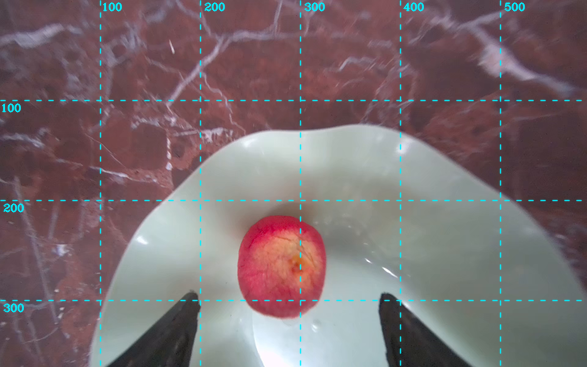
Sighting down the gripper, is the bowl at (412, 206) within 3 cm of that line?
no
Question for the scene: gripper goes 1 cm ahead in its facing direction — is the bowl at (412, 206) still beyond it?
yes
